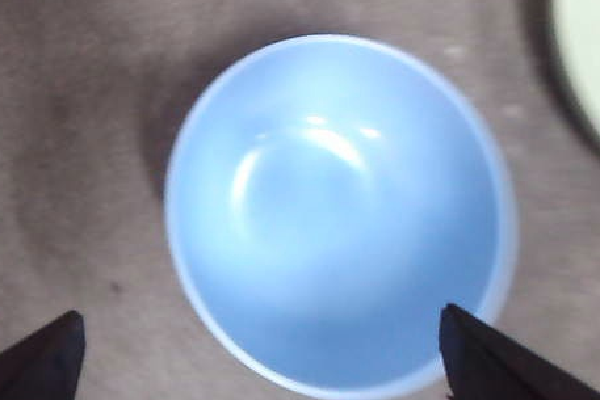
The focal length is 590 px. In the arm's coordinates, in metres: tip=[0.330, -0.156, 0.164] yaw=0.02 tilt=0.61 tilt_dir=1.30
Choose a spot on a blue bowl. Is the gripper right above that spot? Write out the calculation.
Blue bowl: at (340, 200)
Spot straight below the gripper: (218, 320)
Offset right in the image: about 0.060 m
Offset up in the image: about 0.053 m
Image right, in the arm's axes = (cos(yaw), sin(yaw)) = (cos(0.02), sin(0.02)) = (1.000, 0.020)
Image up, in the arm's axes = (-sin(yaw), cos(yaw)) = (-0.020, 1.000)
Move = offset right * image right + offset up * image up = 0.060 * (1.000, 0.020) + 0.053 * (-0.020, 1.000) = (0.059, 0.054) m
Target = tip + move = (0.330, -0.156) + (0.059, 0.054) = (0.389, -0.102) m
Distance to move = sqrt(0.059^2 + 0.054^2) = 0.080 m
Lined up (within 0.02 m)? 0.080 >= 0.02, so no
